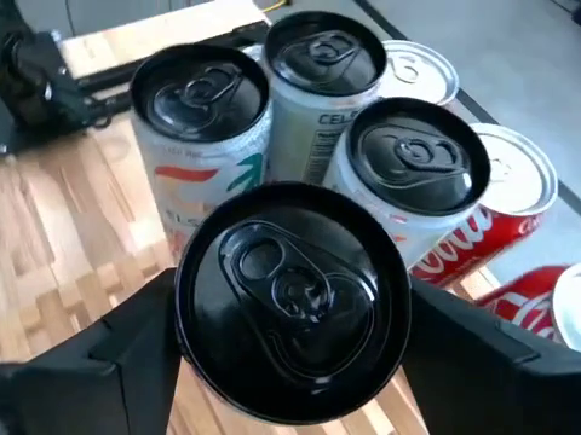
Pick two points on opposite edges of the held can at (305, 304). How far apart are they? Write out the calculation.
True size ≈ 5.3 cm
Opposite edges: (176, 304), (410, 304)
Apparent size = 410 - 176 = 234 px
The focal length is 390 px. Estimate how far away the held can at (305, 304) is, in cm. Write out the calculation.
Depth = focal length · true size / apparent size = 390 · 5.3 / 234 = 8.8 cm
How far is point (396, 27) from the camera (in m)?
2.069
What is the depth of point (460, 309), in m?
0.079
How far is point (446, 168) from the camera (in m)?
0.139
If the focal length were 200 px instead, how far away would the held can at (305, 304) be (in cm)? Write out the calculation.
Depth = focal length · true size / apparent size = 200 · 5.3 / 234 = 4.5 cm
